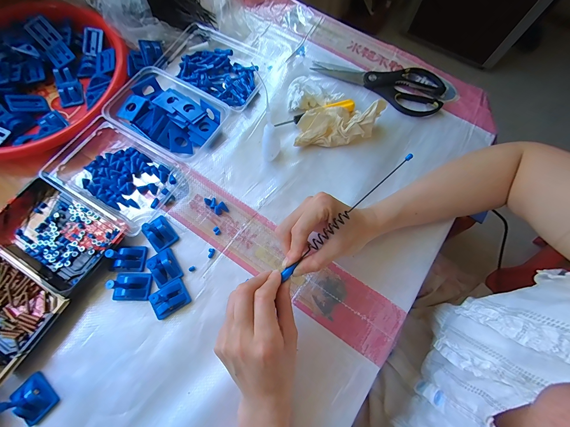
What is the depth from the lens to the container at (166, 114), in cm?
39.2
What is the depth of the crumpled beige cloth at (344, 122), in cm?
38.1
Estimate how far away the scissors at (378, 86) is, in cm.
43.4
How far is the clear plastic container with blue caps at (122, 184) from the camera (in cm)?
36.4
